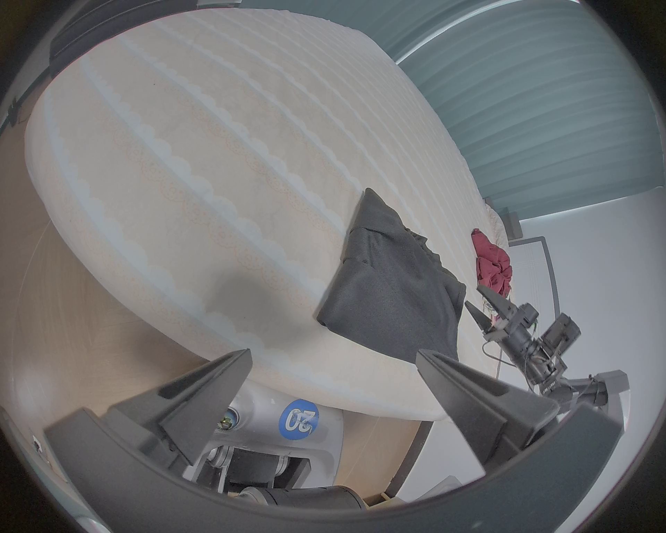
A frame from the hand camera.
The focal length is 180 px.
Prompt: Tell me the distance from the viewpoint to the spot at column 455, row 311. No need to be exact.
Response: About 32 cm.

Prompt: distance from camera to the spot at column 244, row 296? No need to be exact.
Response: About 14 cm.

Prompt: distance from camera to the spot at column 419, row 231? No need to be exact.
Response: About 32 cm.

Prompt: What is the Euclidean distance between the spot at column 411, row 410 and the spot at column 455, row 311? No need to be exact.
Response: About 21 cm.

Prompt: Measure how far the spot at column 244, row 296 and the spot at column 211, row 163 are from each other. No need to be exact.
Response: About 12 cm.

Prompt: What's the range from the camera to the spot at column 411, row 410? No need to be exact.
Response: About 26 cm.

